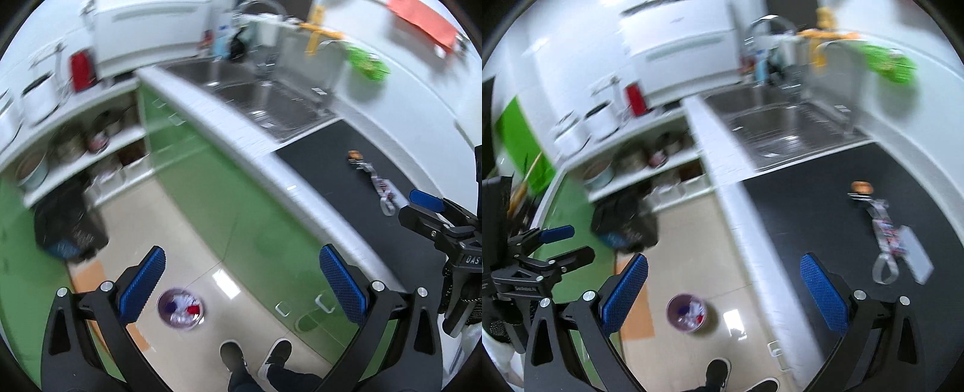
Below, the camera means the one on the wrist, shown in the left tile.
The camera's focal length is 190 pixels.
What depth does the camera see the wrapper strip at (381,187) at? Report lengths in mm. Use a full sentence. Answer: The camera sees the wrapper strip at (381,187) at a depth of 369 millimeters.
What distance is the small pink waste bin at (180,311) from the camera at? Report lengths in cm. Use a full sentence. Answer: The small pink waste bin at (180,311) is at a depth of 77.1 centimeters.
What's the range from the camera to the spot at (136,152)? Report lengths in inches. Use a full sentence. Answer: The spot at (136,152) has a depth from the camera of 45.2 inches.
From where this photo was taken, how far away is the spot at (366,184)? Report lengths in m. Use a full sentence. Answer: The spot at (366,184) sits 0.383 meters from the camera.
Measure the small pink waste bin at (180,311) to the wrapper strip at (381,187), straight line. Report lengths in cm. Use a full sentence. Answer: Measured in 3D, the distance from the small pink waste bin at (180,311) to the wrapper strip at (381,187) is 98.6 centimeters.
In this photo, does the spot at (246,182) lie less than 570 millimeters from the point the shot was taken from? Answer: Yes
